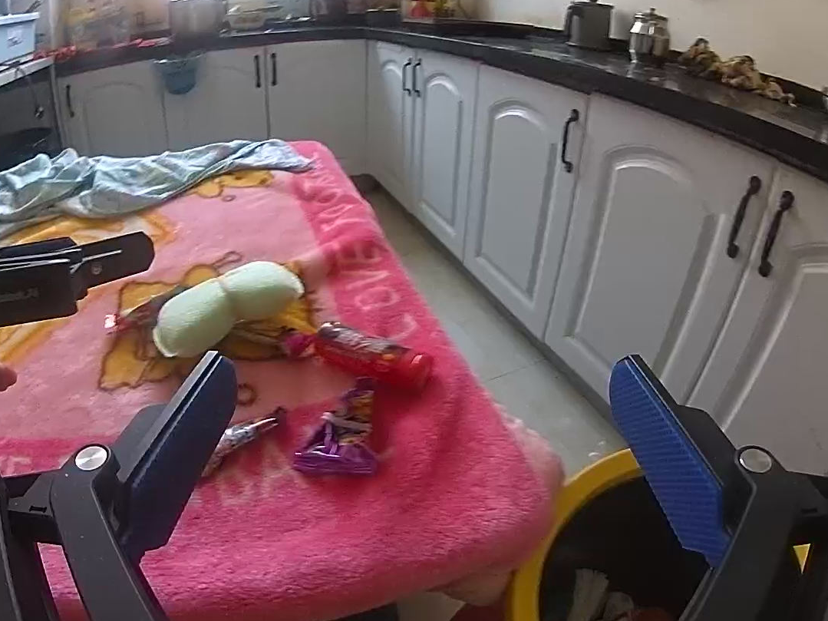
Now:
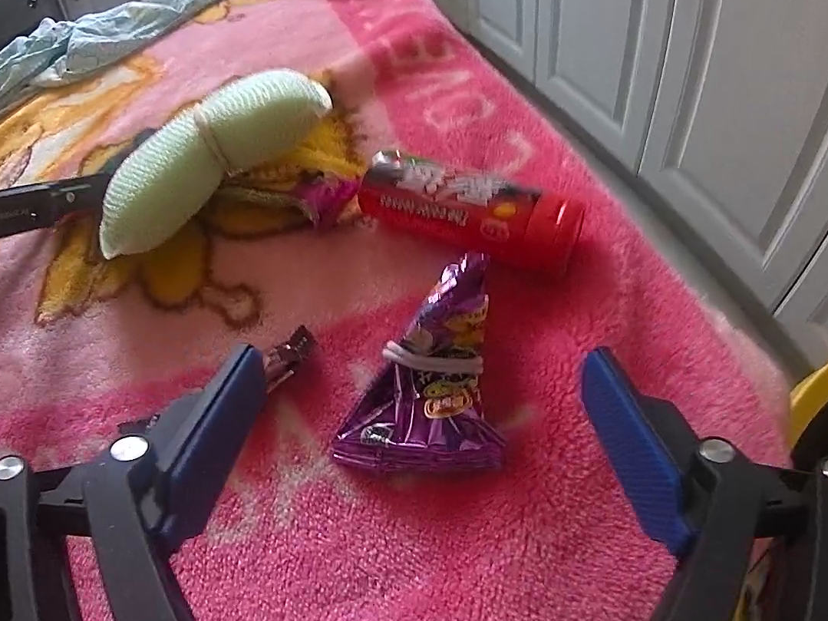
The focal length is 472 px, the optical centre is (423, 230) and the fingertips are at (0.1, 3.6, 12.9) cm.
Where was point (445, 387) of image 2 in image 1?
[351, 436]
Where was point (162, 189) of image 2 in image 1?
[201, 325]
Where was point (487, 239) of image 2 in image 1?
[378, 370]
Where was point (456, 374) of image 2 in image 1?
[357, 430]
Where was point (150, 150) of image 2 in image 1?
[190, 300]
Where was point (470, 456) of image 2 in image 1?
[361, 464]
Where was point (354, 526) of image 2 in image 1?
[302, 496]
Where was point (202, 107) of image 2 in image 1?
[223, 278]
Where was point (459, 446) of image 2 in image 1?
[356, 459]
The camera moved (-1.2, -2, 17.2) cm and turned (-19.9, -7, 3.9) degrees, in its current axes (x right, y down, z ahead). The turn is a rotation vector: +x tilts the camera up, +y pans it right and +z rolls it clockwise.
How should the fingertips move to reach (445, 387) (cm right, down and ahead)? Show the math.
Same point in image 1: (351, 436)
Lens distortion: too large to triangulate
Depth ≈ 14.0 cm
Right of the camera ≈ 0.7 cm
Down from the camera ≈ 4.9 cm
Offset = (right, down, depth) - fingertips = (0.7, 4.9, 14.0) - (0.1, 3.6, 12.9) = (0.6, 1.3, 1.1) cm
Would closing now pinch that exact spot? maybe
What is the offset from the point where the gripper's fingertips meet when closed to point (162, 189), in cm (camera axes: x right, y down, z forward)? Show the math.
Same point in image 1: (201, 325)
Lens distortion: significant, but it mostly cancels in the depth
Corrected for the turn = (201, 325) rotated by (19.9, 7, -3.9) degrees = (272, 171)
Parallax in x = 272 - 162 = 110 px
Pixels from centre = 272 - 423 = -151 px
Depth = (focal length * move right - pixels from centre * move ahead) / parallax = (472 * (-1.2) - (-151) * 17.2) / 110 = (-566.4 - (-2597.2)) / 110 = 2030.8 / 110 = 18.5 cm
Right of the camera ≈ -11.5 cm
Down from the camera ≈ -1.8 cm
Offset = (right, down, depth) - fingertips = (-11.5, -1.8, 18.5) - (0.1, 3.6, 12.9) = (-11.6, -5.4, 5.6) cm
Would closing now pinch that exact spot? no
